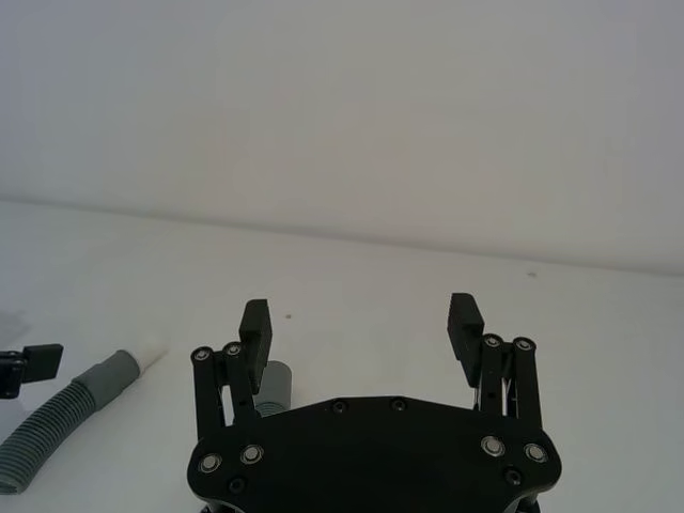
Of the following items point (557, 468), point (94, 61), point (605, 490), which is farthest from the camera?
point (94, 61)

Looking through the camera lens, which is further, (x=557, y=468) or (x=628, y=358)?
(x=628, y=358)

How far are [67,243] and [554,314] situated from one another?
51.6 centimetres

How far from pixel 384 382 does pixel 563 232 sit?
0.922 feet

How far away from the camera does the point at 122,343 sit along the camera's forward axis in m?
0.347

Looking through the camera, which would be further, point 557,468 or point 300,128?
point 300,128

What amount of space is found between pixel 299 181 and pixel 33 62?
0.308 metres

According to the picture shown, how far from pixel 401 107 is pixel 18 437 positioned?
1.290ft

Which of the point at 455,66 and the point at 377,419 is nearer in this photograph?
the point at 377,419

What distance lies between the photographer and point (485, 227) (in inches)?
18.67

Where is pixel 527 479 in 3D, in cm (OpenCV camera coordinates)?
(4.3, 5.2, 9.6)

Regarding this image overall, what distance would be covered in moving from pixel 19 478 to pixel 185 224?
317mm

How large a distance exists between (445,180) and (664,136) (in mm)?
205

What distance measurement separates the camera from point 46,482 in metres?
0.251

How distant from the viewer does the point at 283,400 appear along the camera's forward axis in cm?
27.3

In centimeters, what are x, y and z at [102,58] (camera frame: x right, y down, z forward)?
(-25.1, -20.6, 43.1)

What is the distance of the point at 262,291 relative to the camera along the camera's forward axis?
1.348ft

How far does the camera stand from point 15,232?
47.5 centimetres

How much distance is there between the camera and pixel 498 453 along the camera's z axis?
4.01 inches

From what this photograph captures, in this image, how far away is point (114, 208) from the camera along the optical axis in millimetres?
534

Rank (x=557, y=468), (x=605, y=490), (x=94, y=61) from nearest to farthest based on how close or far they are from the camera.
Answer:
(x=557, y=468) → (x=605, y=490) → (x=94, y=61)

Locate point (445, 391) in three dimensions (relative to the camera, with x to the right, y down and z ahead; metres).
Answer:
(0.077, 0.104, 0.321)

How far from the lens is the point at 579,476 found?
0.268m
